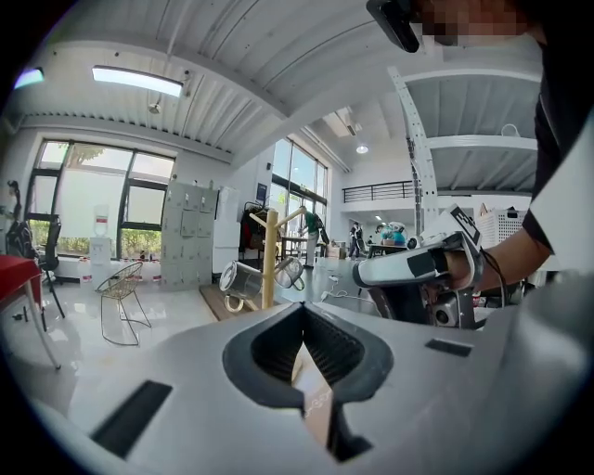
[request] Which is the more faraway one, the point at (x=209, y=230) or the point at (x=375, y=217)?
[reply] The point at (x=375, y=217).
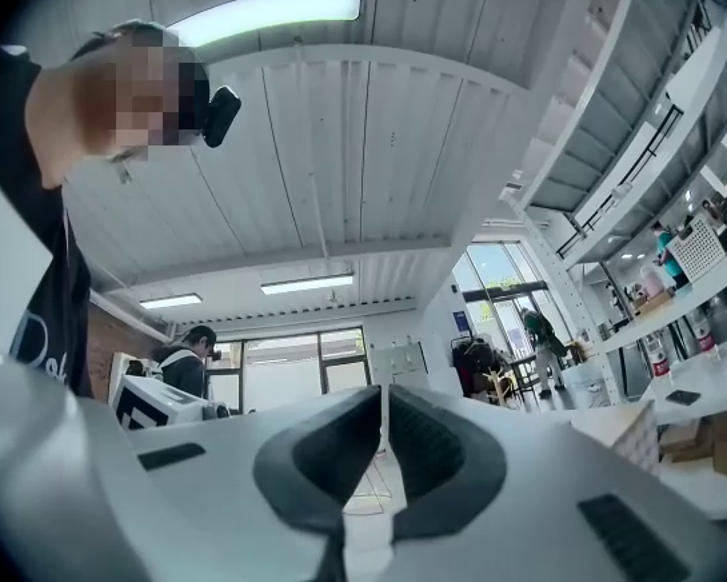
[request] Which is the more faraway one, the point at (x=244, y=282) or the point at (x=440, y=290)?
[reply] The point at (x=440, y=290).
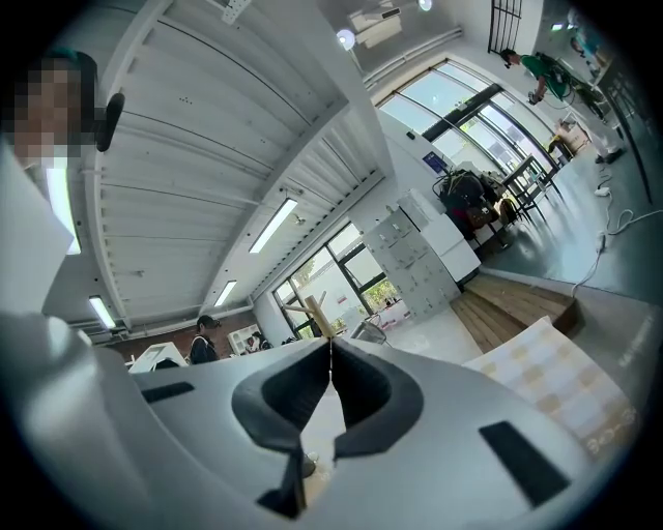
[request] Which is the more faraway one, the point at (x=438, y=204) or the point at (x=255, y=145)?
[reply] The point at (x=438, y=204).
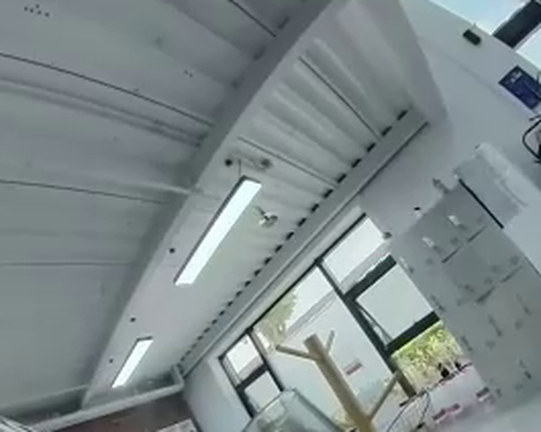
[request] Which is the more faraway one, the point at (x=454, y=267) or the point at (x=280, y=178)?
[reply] The point at (x=280, y=178).
